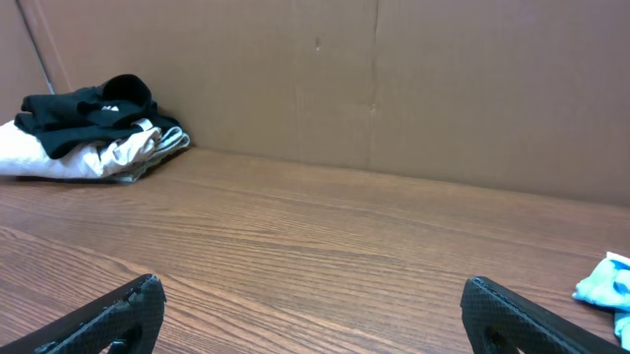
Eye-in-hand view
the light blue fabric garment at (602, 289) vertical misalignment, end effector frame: down by 16.6 cm
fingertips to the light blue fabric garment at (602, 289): 37.7 cm
